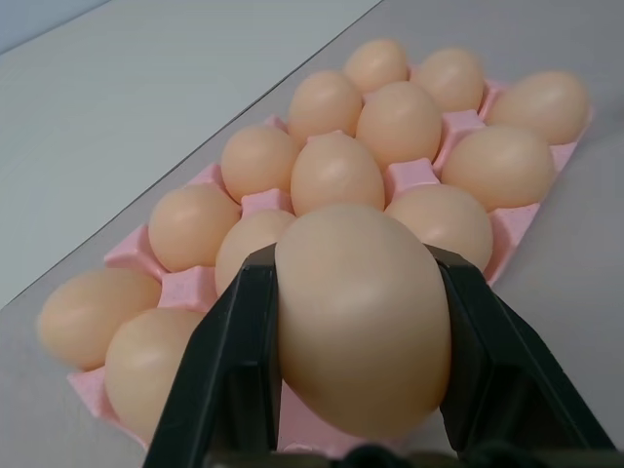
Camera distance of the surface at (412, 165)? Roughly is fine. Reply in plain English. The camera sees the surface at (412, 165) at a depth of 157 mm.
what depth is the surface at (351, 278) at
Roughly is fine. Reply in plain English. The photo places the surface at (351, 278) at a depth of 70 mm.
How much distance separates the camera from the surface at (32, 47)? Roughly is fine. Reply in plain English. The z-distance from the camera to the surface at (32, 47) is 433 mm.
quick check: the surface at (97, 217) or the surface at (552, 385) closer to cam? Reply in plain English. Of the surface at (552, 385) and the surface at (97, 217), the one nearer the lens is the surface at (552, 385).
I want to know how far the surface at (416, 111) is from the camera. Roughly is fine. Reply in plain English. The depth of the surface at (416, 111) is 165 mm.
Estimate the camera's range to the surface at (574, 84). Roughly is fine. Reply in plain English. Judging by eye, the surface at (574, 84) is 165 mm from the camera.
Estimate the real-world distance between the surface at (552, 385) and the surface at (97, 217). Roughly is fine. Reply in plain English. The real-world distance between the surface at (552, 385) and the surface at (97, 217) is approximately 229 mm.
